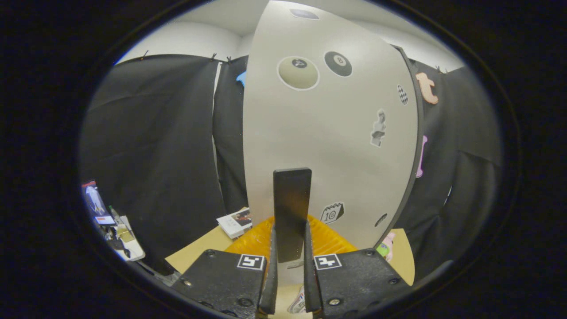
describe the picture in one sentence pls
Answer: A fisheye view past a black gripper shows a large pale panel with stickers on it, in front of black curtains, with a few small items around it.
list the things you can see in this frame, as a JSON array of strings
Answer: ["black gripper jaws with square markers", "large pale panel with stickers", "black curtains", "orange-yellow ribbed pieces", "tan surface", "small white and dark box-like item", "pink object", "purple object", "blue object"]
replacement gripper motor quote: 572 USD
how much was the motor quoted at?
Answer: 572 USD
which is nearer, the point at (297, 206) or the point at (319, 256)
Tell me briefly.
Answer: I'd say the point at (319, 256).
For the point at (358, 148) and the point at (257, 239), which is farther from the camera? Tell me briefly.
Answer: The point at (358, 148).
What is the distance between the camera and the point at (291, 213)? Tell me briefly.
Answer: Looks like 0.113 m.
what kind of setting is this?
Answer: indoor workspace with black curtains around it
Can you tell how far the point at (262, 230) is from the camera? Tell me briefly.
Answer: Estimated at 0.107 m.
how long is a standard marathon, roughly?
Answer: about 42.2 km
